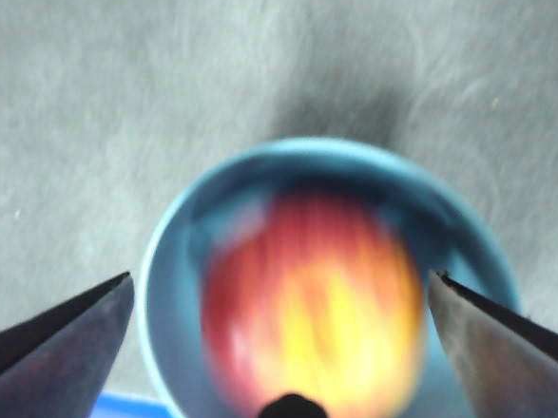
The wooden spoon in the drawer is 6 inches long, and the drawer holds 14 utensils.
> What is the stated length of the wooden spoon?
The wooden spoon is 6 inches long.
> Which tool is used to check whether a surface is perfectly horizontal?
A spirit level
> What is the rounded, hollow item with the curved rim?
A blue bowl
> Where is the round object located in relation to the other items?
The round object is inside the bowl.
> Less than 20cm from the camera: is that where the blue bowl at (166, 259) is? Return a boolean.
True
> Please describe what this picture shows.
A blurry red and yellow fruit that resembles an apple or a peach sits in a blue bowl on a grey surface, with parts of a gripper visible at the edges.
